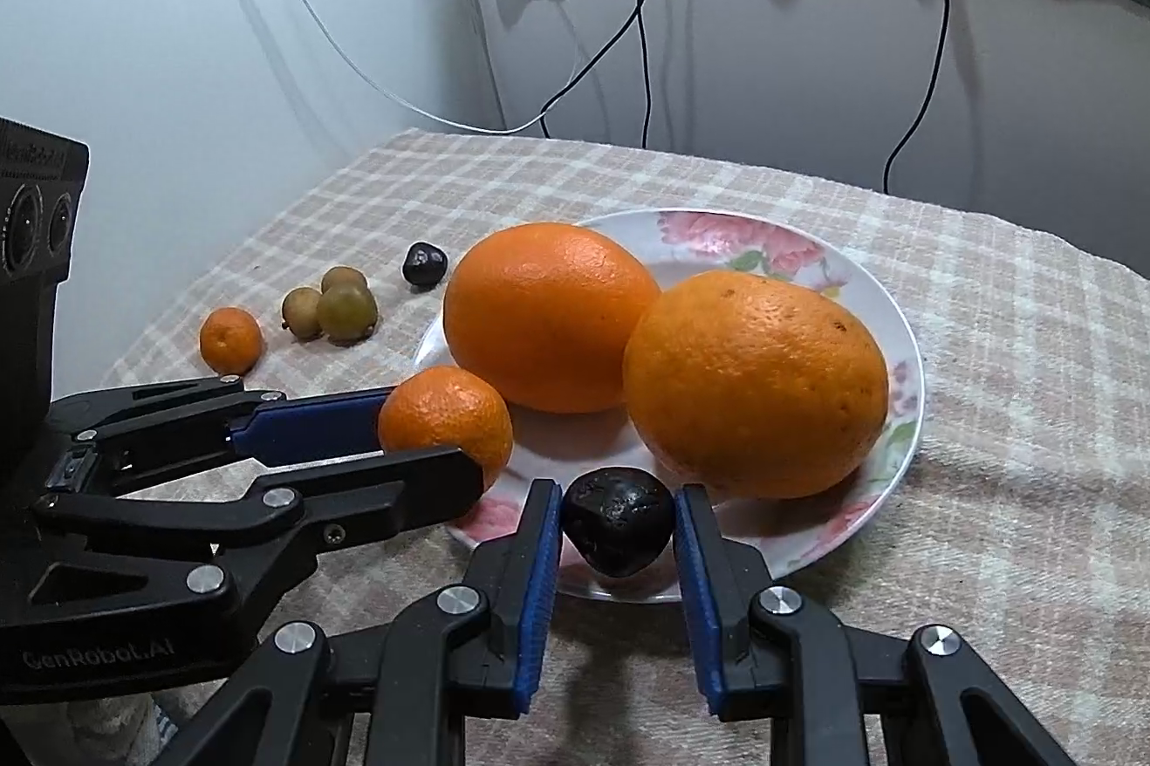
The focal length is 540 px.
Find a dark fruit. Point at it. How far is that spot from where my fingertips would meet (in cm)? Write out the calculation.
Where the fingertips would meet: pixel (616, 510), depth ≈ 12.9 cm
Dark fruit: pixel (619, 514), depth ≈ 10.9 cm
Ahead = object depth - fingertip depth = 10.9 - 12.9 = -2.0 cm
Right of the fingertips ≈ 0.0 cm
Down from the fingertips ≈ -0.5 cm
Straight-line distance = √(ahead² + right² + down²) = √((-2.0)² + 0.0² + (-0.5)²) = 2.1 cm
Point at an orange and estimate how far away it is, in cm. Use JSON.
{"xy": [755, 384], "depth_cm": 11.2}
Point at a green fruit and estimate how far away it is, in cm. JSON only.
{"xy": [347, 313], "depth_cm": 25.0}
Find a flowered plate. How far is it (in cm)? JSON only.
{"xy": [677, 242], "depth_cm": 23.4}
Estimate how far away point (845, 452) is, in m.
0.116
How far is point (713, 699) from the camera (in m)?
0.066
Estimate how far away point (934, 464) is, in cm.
16.3
